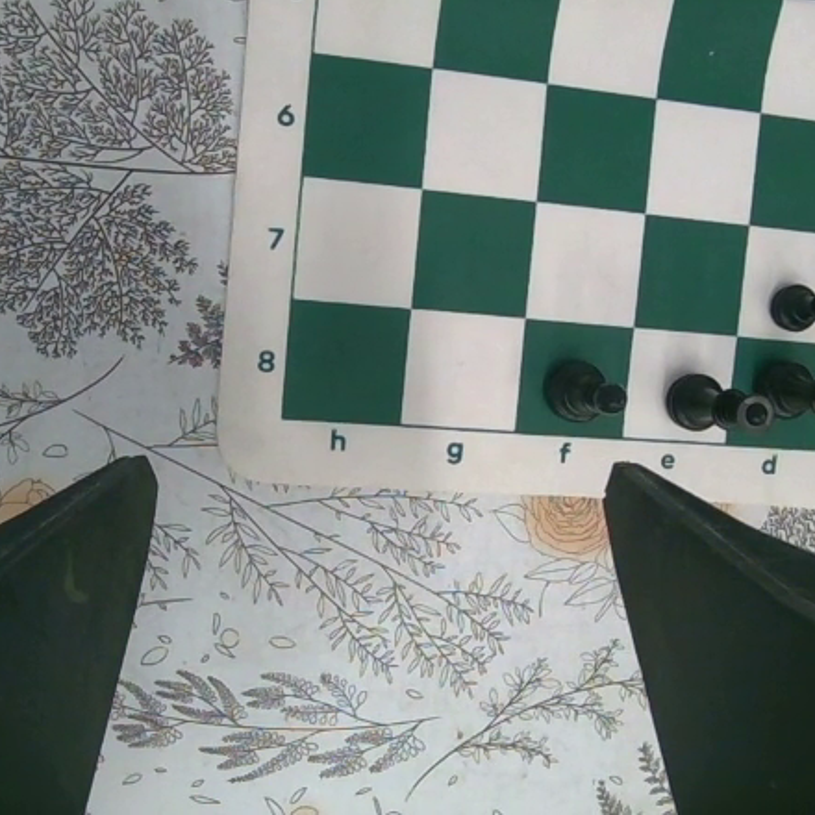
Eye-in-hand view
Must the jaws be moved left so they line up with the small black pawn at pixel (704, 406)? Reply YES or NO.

NO

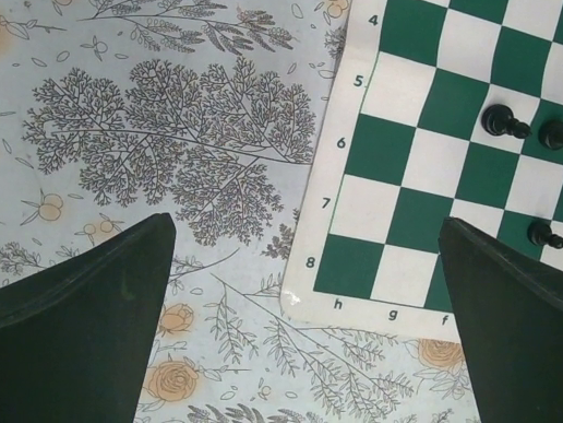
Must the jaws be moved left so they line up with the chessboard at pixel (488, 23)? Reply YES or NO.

NO

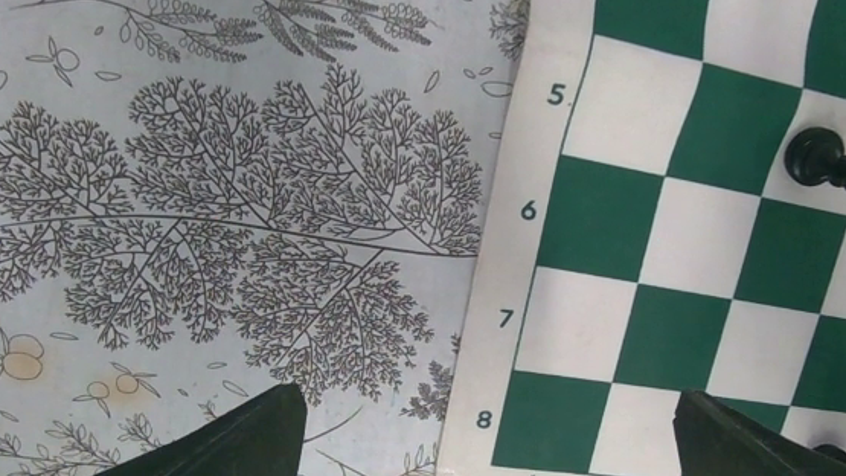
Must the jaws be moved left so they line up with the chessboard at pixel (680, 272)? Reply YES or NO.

NO

